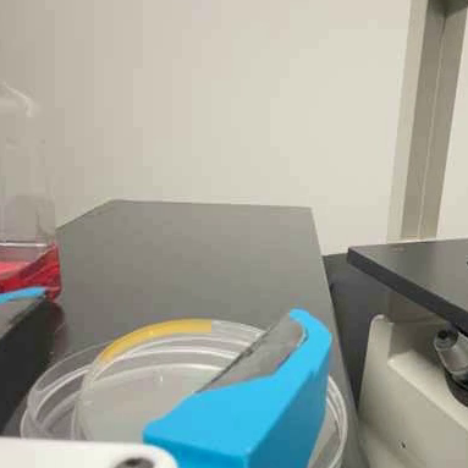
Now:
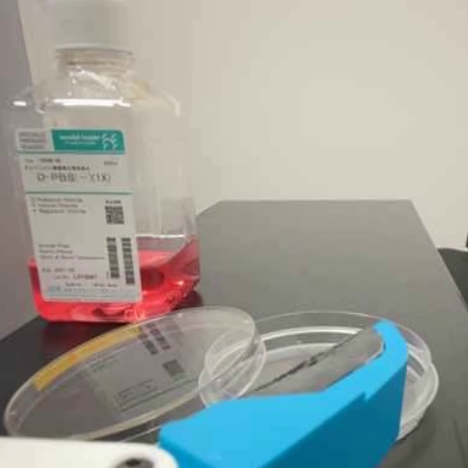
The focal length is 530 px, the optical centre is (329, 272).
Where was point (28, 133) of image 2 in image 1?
out of view
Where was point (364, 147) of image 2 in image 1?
[273, 148]
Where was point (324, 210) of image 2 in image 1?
[219, 214]
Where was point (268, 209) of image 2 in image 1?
[160, 211]
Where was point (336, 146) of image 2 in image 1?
[244, 145]
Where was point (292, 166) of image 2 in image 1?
[198, 163]
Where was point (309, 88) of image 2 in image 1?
[217, 84]
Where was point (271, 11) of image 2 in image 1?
[178, 2]
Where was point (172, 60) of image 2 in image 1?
[68, 44]
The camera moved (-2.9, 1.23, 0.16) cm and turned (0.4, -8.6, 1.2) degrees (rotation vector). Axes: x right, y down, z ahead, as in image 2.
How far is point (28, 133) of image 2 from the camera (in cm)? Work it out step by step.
In image 1: out of view, so can't triangulate
Estimated depth ≈ 26.2 cm
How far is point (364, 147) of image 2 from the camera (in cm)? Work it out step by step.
In image 1: (273, 148)
Lens distortion: small
Corrected for the turn = (273, 148) rotated by (-0.4, 8.6, -1.2) degrees = (350, 153)
Shift in x = 350 − 364 = -14 px
Pixels from centre = 350 − 329 = 21 px
Depth = (focal length × move right − pixels from centre × move ahead) / shift = (530 × (-2.9) − 21 × 0.16) / (-14) = (-1537 − 3.36) / (-14) = -1540.36 / (-14) = 110.0 cm
